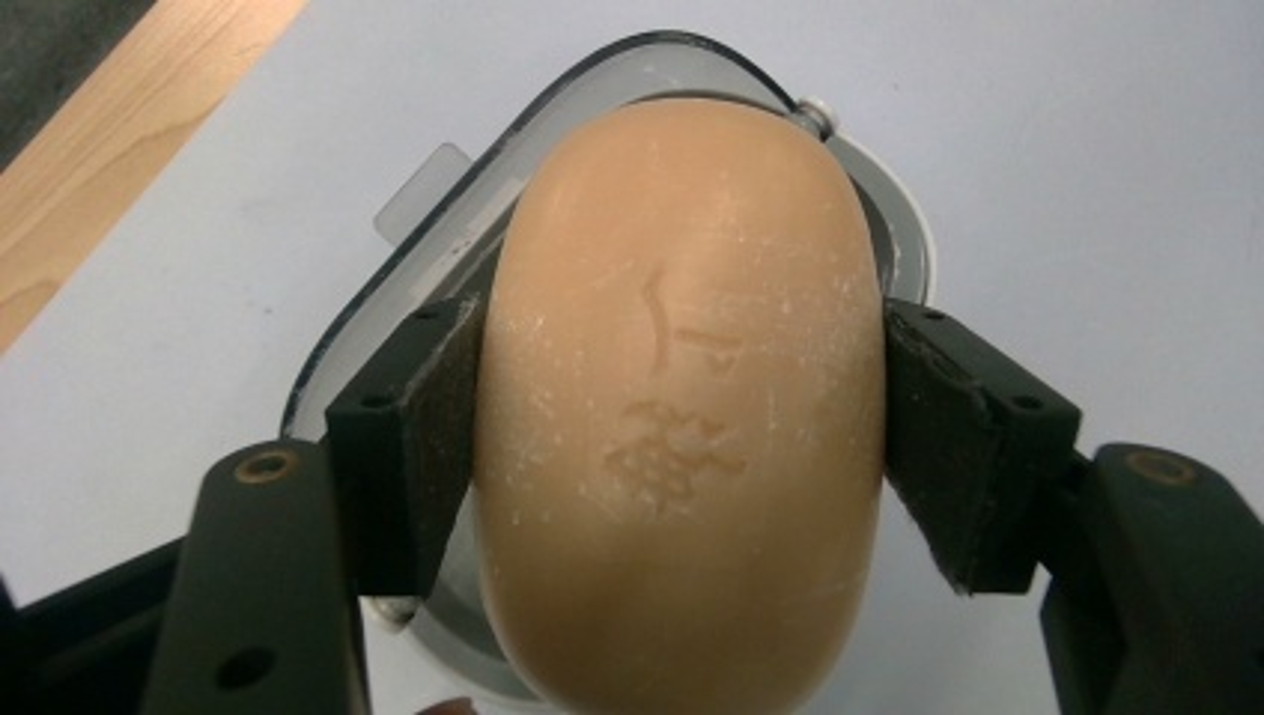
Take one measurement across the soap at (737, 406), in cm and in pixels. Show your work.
True size ≈ 5.9 cm
Opposite edges: (478, 406), (883, 406)
Apparent size = 883 − 478 = 405 px
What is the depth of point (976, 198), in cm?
16.8
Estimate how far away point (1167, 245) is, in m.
0.163
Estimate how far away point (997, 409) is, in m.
0.074
